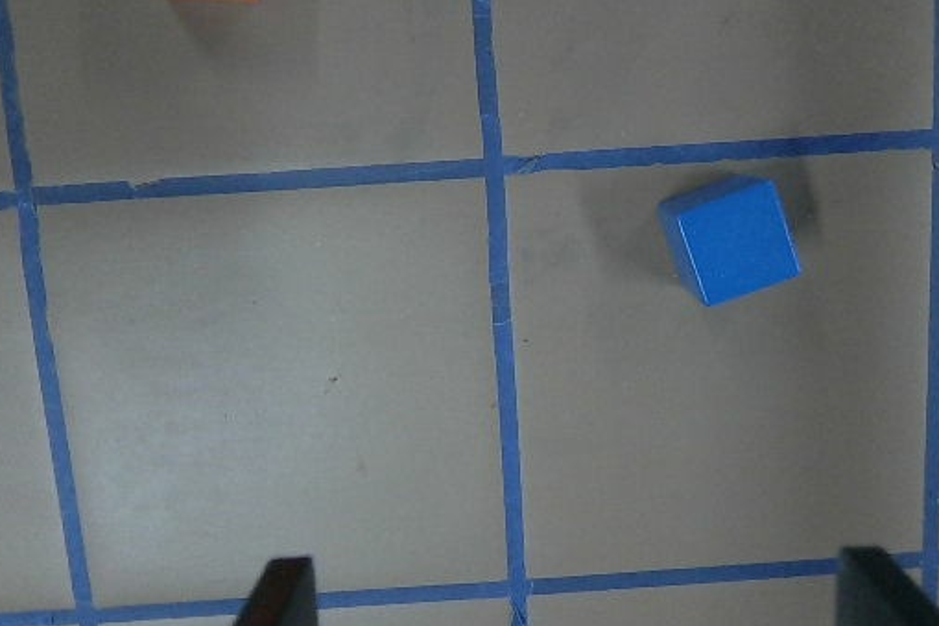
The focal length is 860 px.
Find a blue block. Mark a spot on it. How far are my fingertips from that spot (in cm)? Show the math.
Where the fingertips would meet: pixel (570, 571), depth ~ 16.0 cm
Blue block: pixel (727, 229), depth ~ 40.5 cm
Ahead = object depth - fingertip depth = 40.5 - 16.0 = 24.5 cm
Right of the fingertips ~ 9.2 cm
Down from the fingertips ~ -7.3 cm
Distance = sqrt(ahead**2 + right**2 + down**2) = sqrt(24.5**2 + 9.2**2 + (-7.3)**2) = 27.2 cm
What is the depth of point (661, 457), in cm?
47.7
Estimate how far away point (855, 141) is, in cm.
45.1
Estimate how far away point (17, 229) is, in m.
0.448
